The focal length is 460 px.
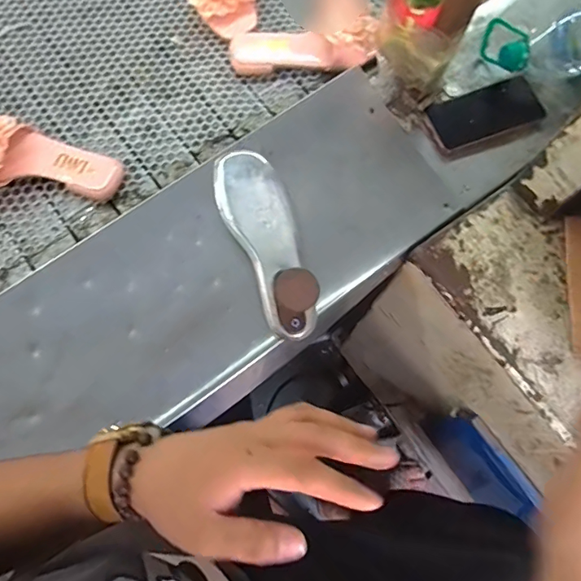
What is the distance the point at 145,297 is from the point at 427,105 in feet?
1.514

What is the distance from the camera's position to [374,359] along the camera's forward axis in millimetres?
1011

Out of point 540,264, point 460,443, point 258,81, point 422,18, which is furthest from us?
point 460,443

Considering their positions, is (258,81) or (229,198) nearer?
(229,198)

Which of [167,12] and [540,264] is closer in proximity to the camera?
[540,264]

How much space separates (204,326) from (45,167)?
1.031 ft

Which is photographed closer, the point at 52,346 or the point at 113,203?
the point at 52,346

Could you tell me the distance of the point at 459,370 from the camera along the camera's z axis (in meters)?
0.657

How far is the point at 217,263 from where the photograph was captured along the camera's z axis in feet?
1.882

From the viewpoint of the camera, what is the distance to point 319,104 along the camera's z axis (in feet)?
2.007

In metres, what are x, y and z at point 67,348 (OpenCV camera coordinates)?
(-0.261, 0.068, 0.541)

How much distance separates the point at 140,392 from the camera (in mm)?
537

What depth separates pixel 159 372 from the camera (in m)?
0.546

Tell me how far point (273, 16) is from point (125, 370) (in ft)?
1.911

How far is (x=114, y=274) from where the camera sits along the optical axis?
21.86 inches

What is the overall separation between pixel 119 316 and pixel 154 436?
0.765 feet

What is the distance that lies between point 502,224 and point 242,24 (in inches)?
18.81

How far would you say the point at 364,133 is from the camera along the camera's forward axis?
0.626m

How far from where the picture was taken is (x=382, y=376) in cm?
101.5

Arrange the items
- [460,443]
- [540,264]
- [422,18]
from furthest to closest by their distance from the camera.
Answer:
[460,443], [540,264], [422,18]

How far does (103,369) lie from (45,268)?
13.8 cm

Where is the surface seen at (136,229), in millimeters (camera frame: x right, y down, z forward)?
(-188, -74, 564)

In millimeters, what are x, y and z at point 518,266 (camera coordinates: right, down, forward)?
(288, -30, 583)
